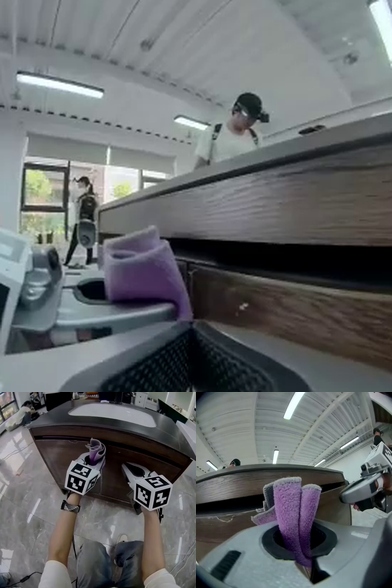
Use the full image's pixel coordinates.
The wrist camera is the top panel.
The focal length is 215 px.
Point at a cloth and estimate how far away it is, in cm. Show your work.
Position in the image: (143, 268)
Endpoints: (106, 294), (178, 270)
Size in pixels = sqrt((178 - 106)**2 + (294 - 270)**2) = 76 px
True size ~ 6.1 cm
Distance = focal length * true size / size in pixels = 215 * 6.1 / 76 = 17.3 cm
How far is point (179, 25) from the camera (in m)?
1.95
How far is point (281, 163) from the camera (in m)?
0.14
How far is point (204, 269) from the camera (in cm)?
20.5
